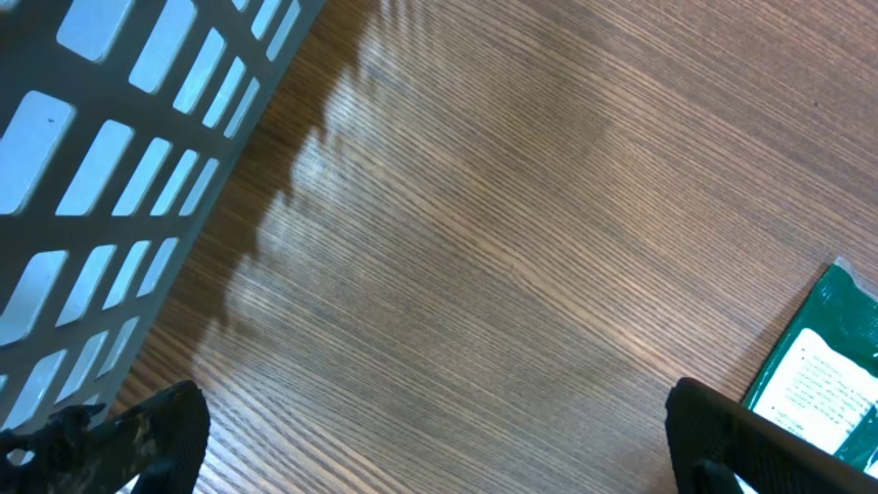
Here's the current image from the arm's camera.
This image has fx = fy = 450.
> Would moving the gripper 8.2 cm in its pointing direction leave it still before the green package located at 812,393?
Yep
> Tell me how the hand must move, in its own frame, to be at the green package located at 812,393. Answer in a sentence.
Move the gripper 20.0 cm to the right, 10.1 cm down and 10.8 cm forward.
